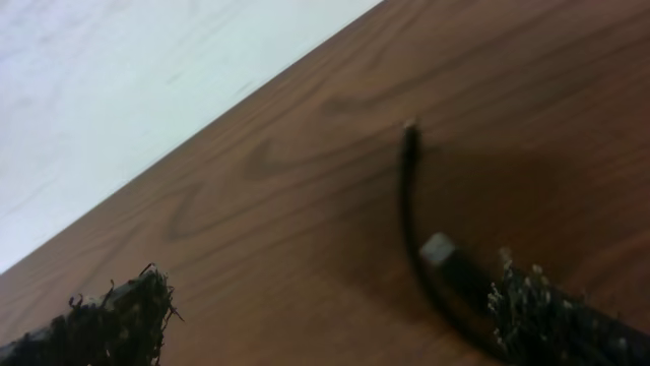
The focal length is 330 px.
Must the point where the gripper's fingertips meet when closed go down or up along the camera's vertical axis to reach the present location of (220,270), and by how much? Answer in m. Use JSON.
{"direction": "down", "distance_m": 0.028}

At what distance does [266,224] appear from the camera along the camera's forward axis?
0.751 feet

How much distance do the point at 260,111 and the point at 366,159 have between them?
0.398ft

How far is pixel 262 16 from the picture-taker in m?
0.253

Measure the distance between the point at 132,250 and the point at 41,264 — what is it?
166 mm

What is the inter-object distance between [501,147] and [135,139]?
0.992 feet

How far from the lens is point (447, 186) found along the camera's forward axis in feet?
0.583

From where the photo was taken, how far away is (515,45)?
0.194 m

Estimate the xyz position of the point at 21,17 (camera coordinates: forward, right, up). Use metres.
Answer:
(0.210, -0.193, 0.105)

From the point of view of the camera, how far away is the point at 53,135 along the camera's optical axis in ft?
0.917

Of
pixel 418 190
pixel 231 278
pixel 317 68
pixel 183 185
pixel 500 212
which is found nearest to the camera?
pixel 500 212

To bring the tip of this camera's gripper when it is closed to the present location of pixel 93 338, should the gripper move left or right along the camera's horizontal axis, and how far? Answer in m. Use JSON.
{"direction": "left", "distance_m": 0.047}

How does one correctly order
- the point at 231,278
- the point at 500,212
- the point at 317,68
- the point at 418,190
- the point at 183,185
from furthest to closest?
1. the point at 183,185
2. the point at 317,68
3. the point at 231,278
4. the point at 418,190
5. the point at 500,212

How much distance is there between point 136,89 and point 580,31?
1.012ft

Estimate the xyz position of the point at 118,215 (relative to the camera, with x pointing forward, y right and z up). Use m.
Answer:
(0.330, -0.205, -0.034)

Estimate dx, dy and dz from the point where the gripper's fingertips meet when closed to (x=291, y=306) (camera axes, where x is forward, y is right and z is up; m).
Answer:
(0.098, -0.017, -0.038)

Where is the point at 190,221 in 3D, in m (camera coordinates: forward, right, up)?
(0.271, -0.108, -0.033)

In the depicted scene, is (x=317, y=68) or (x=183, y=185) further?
(x=183, y=185)

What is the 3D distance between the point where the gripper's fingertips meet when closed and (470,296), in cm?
8.9

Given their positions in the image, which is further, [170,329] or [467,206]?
[170,329]

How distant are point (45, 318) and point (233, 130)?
0.853 ft

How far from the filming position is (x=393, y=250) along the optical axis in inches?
6.98

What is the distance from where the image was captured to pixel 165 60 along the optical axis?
0.845ft

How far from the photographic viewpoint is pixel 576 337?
2.51 inches

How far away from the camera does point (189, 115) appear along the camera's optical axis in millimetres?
304

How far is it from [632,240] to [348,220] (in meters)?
0.128

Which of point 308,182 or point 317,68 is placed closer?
point 308,182
